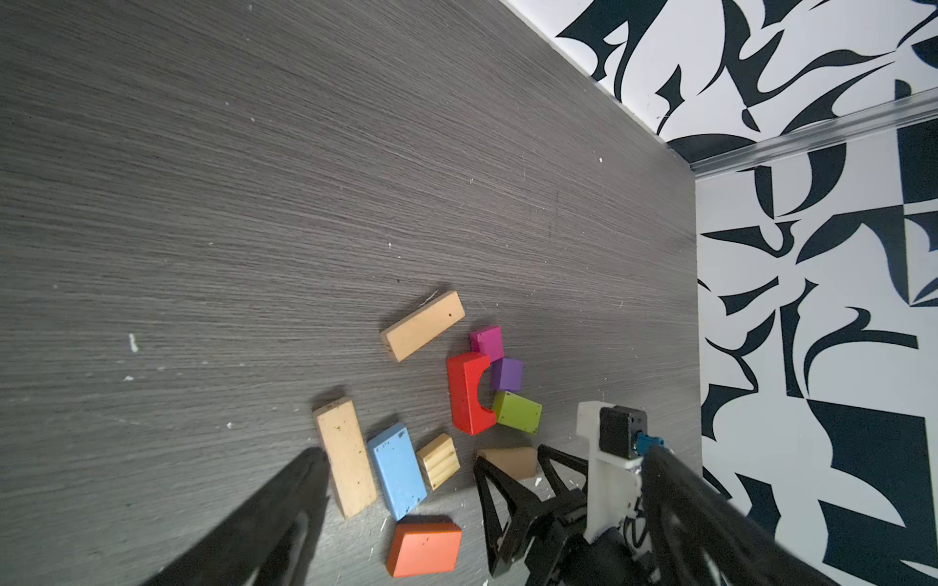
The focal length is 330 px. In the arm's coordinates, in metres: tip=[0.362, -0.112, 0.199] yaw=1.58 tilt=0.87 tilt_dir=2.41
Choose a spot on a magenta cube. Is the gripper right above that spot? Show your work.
Magenta cube: pixel (483, 338)
Spot straight below the gripper: (317, 383)
Error right in the picture ≈ 0.144 m
Error up in the picture ≈ 0.028 m
Picture right, in the arm's axes = (cos(yaw), sin(yaw)) = (cos(1.58), sin(1.58)) = (-0.009, 1.000)
Picture up, in the arm's axes = (-sin(yaw), cos(yaw)) = (-1.000, -0.009)
Move = error right × picture right + error up × picture up = 0.144 × (-0.009, 1.000) + 0.028 × (-1.000, -0.009) = (-0.029, 0.144) m
New position = tip + move = (0.362, -0.112) + (-0.029, 0.144) = (0.333, 0.032) m
Length of the move = √((-0.029)² + 0.144²) = 0.147 m
Lined up (within 0.02 m)? 0.147 ≥ 0.02, so no
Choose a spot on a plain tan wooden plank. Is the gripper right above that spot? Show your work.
Plain tan wooden plank: pixel (337, 422)
Spot straight below the gripper: (317, 383)
Error right in the picture ≈ 0.012 m
Error up in the picture ≈ -0.025 m
Picture right, in the arm's axes = (cos(yaw), sin(yaw)) = (cos(1.58), sin(1.58)) = (-0.009, 1.000)
Picture up, in the arm's axes = (-sin(yaw), cos(yaw)) = (-1.000, -0.009)
Move = error right × picture right + error up × picture up = 0.012 × (-0.009, 1.000) + (-0.025) × (-1.000, -0.009) = (0.025, 0.012) m
New position = tip + move = (0.362, -0.112) + (0.025, 0.012) = (0.387, -0.100) m
Length of the move = √(0.025² + 0.012²) = 0.028 m
Lined up (within 0.02 m)? 0.028 ≥ 0.02, so no
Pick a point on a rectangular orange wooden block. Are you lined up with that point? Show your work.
Rectangular orange wooden block: pixel (425, 546)
Spot straight below the gripper: (317, 383)
Error right in the picture ≈ 0.087 m
Error up in the picture ≈ -0.129 m
Picture right, in the arm's axes = (cos(yaw), sin(yaw)) = (cos(1.58), sin(1.58)) = (-0.009, 1.000)
Picture up, in the arm's axes = (-sin(yaw), cos(yaw)) = (-1.000, -0.009)
Move = error right × picture right + error up × picture up = 0.087 × (-0.009, 1.000) + (-0.129) × (-1.000, -0.009) = (0.128, 0.088) m
New position = tip + move = (0.362, -0.112) + (0.128, 0.088) = (0.490, -0.024) m
Length of the move = √(0.128² + 0.088²) = 0.155 m
Lined up (within 0.02 m)? 0.155 ≥ 0.02, so no
